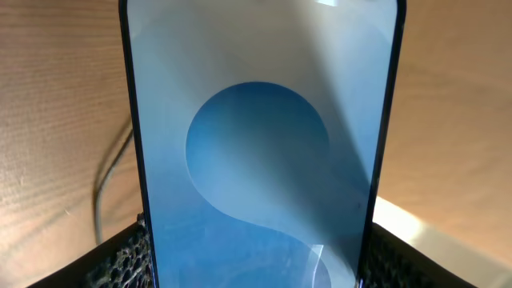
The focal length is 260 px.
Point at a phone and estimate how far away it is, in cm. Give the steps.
Location: (262, 75)
Edges: (135, 144), (383, 144)
Span in the image = 383 - 135 = 248 px
Real span: about 7.7 cm
Depth = focal length * real span / span in the image = 260 * 7.7 / 248 = 8.1 cm
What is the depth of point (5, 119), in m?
0.170
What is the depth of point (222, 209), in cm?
8.6
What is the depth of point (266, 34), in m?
0.071
